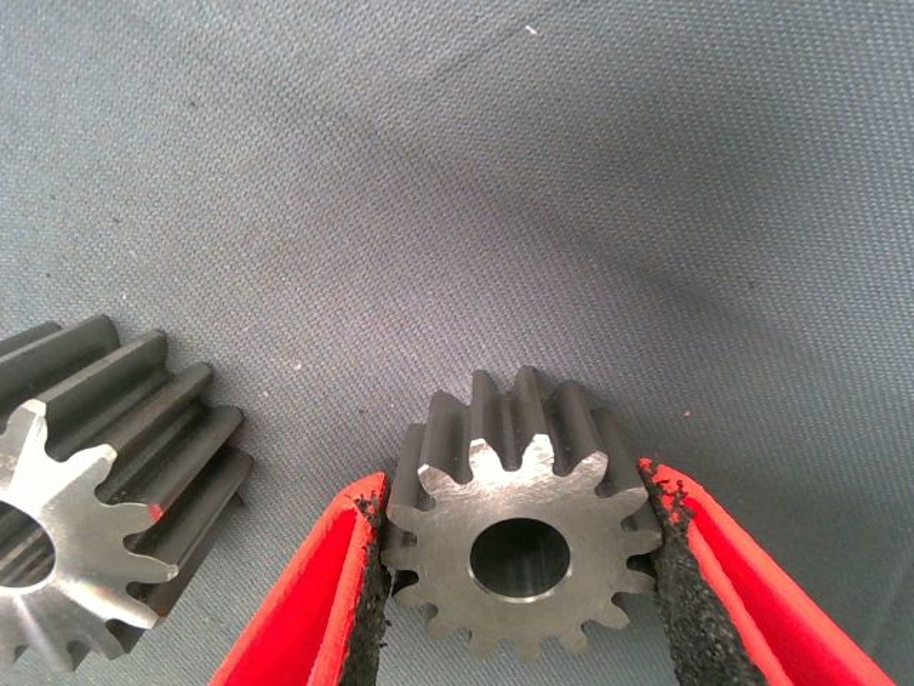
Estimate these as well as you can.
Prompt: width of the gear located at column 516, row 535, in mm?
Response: About 38 mm

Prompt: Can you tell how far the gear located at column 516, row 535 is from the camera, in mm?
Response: About 89 mm

